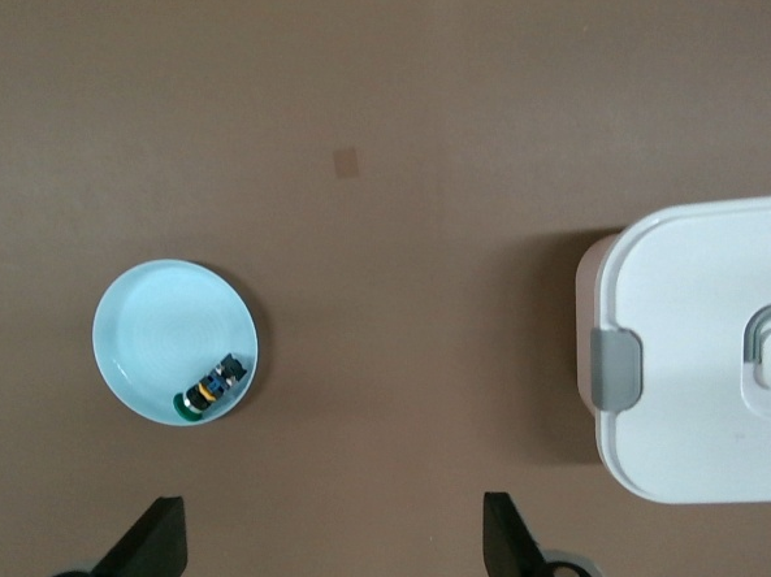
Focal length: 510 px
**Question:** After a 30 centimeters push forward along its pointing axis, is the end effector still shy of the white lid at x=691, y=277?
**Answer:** No.

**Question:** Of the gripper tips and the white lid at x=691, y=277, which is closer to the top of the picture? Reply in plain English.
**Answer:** The white lid at x=691, y=277 is nearer the top of the picture than the gripper tips.

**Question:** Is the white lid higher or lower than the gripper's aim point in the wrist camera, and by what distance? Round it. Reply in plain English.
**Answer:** Approximately 7 centimeters up.

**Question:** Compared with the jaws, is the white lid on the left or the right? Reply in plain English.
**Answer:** Easy: right.

